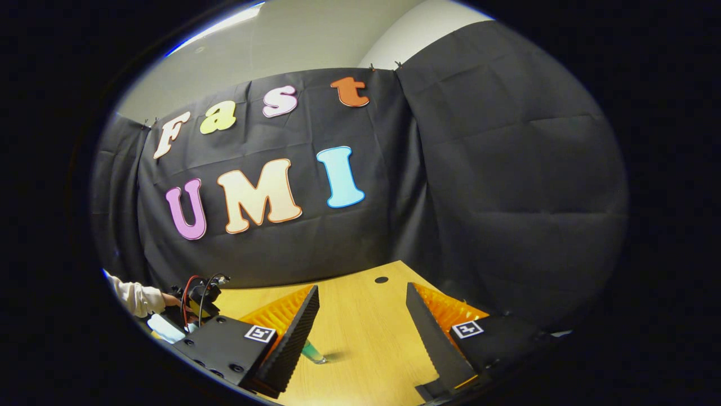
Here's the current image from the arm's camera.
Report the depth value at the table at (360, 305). 52.8 cm
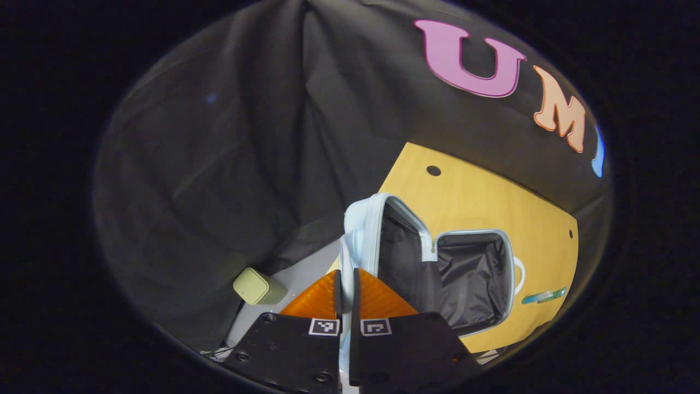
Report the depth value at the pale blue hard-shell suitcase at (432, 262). 32.5 cm
